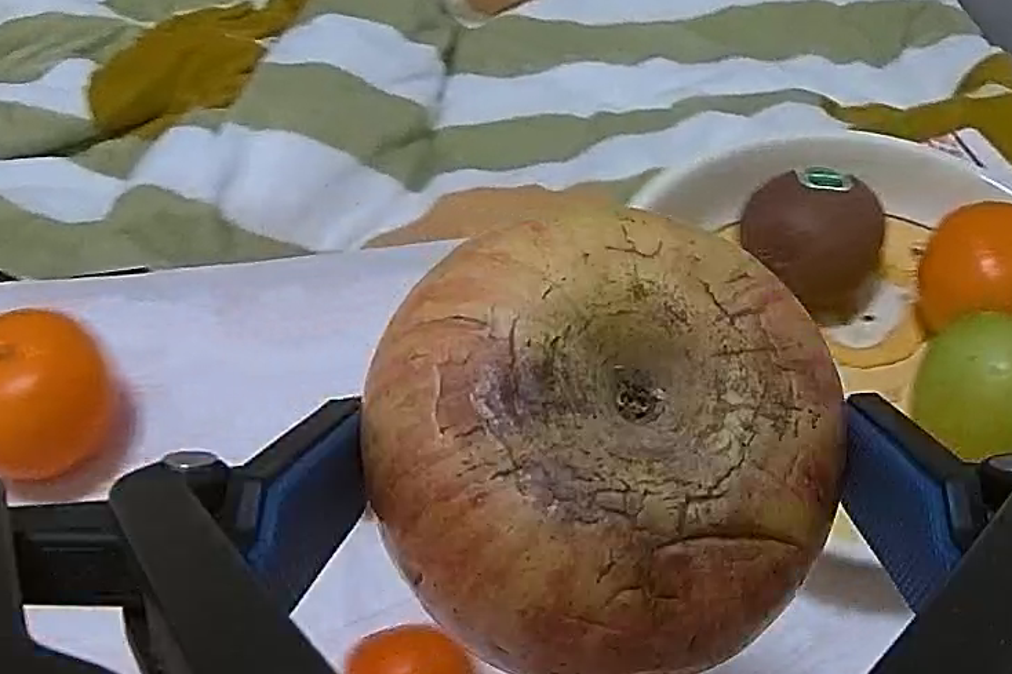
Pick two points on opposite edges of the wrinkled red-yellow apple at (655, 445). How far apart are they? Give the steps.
Actual span: about 6.3 cm
Edge pixels: (363, 433), (845, 453)
Span in pixels = sqrt((845 - 363)^2 + (453 - 433)^2) = 482 px
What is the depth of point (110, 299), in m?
0.358
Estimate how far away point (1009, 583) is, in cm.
7.9
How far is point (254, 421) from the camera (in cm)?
32.3
